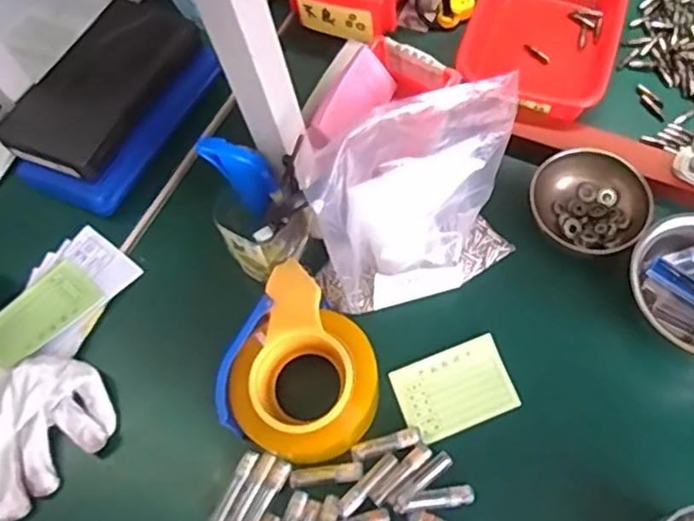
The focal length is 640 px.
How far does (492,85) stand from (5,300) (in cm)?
46.1

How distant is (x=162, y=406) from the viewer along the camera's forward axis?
582mm

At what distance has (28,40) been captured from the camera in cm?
77.3

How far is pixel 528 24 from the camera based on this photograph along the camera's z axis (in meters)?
0.691

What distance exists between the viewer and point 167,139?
0.669 m

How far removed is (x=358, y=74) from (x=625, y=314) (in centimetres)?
33.7

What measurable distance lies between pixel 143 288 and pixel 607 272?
426 mm

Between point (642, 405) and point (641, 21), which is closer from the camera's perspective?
point (642, 405)

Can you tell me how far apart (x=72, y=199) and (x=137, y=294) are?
10.4 centimetres

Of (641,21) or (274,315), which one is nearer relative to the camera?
(274,315)

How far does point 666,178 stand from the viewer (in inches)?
23.24

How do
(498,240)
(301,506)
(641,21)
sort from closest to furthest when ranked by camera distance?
(301,506) < (498,240) < (641,21)

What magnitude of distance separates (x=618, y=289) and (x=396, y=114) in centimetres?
26.4

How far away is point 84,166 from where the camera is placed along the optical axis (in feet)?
1.993

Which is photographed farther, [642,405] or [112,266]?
[112,266]

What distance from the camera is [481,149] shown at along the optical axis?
51.0 cm

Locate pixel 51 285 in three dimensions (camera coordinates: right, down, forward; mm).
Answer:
(-258, 19, 617)

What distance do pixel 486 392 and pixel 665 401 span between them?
0.154 m

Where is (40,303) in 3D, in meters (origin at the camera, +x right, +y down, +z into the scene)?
(-0.263, 0.034, 0.608)

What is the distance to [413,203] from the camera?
1.764 ft

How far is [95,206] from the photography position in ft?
2.063

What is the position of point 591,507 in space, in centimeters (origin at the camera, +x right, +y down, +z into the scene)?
(20.2, 20.1, 52.2)

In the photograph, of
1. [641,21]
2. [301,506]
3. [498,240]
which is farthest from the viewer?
[641,21]
